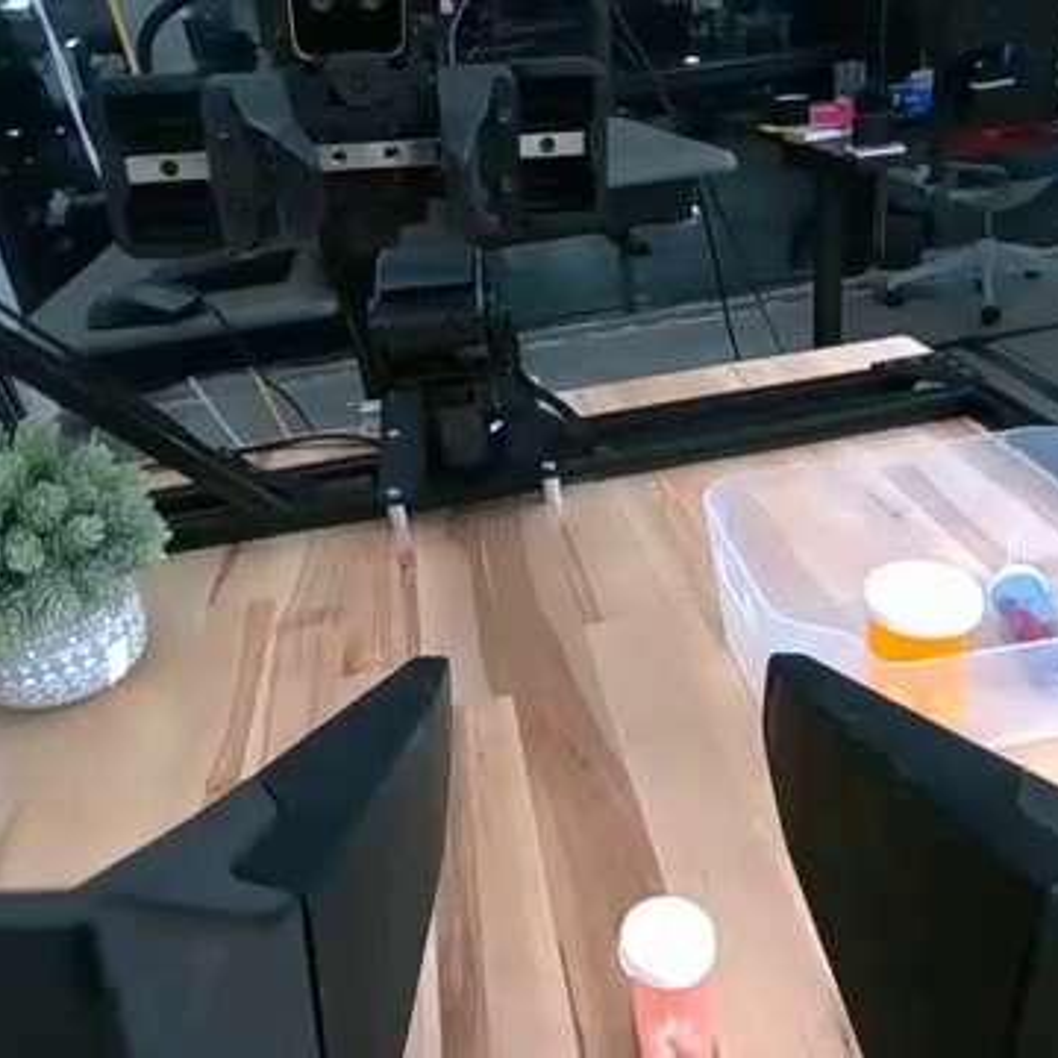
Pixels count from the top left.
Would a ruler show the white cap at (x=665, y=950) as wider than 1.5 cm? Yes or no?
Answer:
yes
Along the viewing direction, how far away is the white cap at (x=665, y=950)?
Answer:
0.260 m
